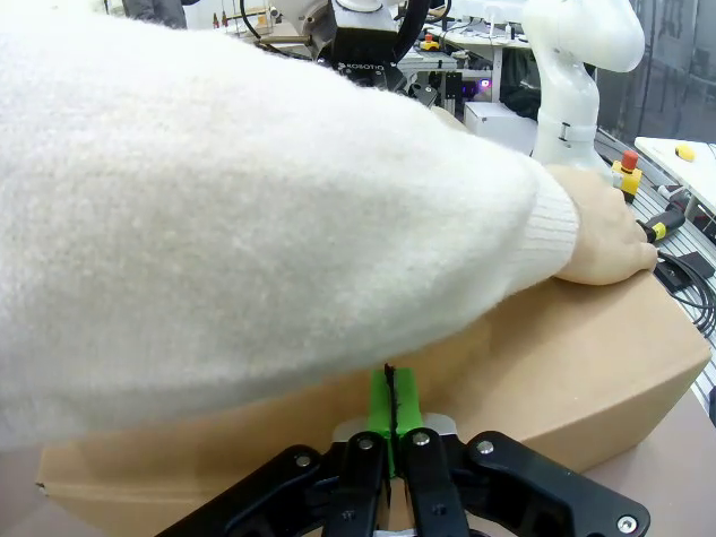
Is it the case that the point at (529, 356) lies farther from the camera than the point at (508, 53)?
nope

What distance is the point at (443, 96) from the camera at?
approx. 200.5 centimeters

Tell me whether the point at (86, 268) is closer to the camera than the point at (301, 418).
yep

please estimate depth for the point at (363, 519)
approx. 7.1 centimeters

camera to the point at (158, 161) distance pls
approx. 6.8 centimeters

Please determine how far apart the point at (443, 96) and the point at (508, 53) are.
approx. 48.4 centimeters

